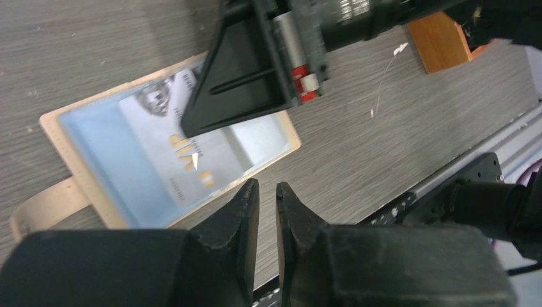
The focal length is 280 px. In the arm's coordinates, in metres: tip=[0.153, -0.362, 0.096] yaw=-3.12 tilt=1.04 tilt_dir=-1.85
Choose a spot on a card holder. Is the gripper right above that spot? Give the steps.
Card holder: pixel (96, 147)
Going straight down, the gripper lands at: (226, 186)
Error right in the image ≈ -0.087 m
Error up in the image ≈ 0.026 m
Image right, in the arm's axes = (cos(yaw), sin(yaw)) = (cos(-3.12), sin(-3.12)) = (-1.000, -0.022)
Image up, in the arm's axes = (-sin(yaw), cos(yaw)) = (0.022, -1.000)
Move = error right * image right + error up * image up = -0.087 * (-1.000, -0.022) + 0.026 * (0.022, -1.000) = (0.088, -0.024) m
New position = tip + move = (0.153, -0.362) + (0.088, -0.024) = (0.241, -0.386) m
Length of the move = sqrt(0.088^2 + (-0.024)^2) = 0.091 m
Lined up (within 0.02 m)? 0.091 >= 0.02, so no
